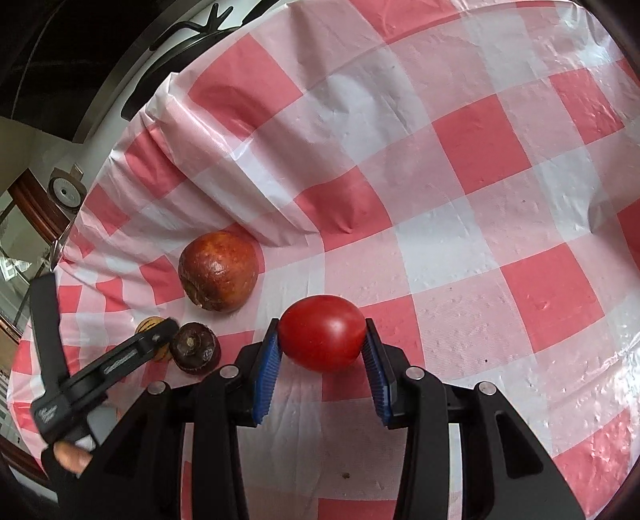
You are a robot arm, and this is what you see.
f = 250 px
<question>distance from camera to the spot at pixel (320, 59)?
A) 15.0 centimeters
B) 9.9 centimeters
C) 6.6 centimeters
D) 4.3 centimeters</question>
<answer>B</answer>
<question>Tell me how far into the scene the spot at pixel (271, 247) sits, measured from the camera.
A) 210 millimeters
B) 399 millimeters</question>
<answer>A</answer>
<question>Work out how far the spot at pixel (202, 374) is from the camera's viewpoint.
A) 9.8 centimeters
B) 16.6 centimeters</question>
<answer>B</answer>
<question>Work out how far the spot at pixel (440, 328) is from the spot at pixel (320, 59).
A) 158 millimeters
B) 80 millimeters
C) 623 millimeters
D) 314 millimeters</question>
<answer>A</answer>
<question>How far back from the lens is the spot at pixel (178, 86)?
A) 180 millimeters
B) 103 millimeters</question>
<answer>B</answer>
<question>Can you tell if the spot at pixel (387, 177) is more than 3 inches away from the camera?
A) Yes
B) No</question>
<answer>A</answer>
